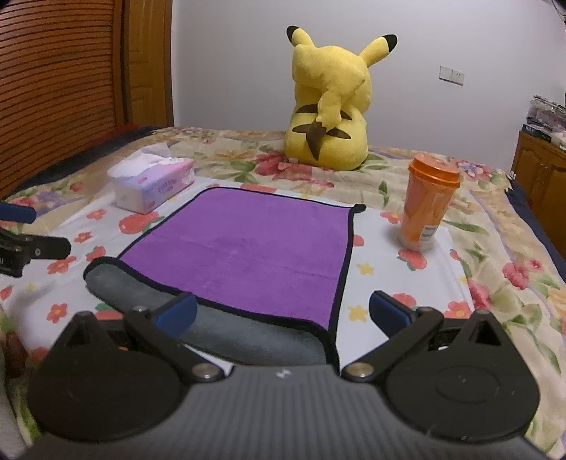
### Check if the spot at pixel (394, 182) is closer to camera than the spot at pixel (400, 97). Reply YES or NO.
YES

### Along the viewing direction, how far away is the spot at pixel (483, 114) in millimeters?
1199

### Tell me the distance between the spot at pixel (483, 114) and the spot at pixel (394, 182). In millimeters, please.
1295

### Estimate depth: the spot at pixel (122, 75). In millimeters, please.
738

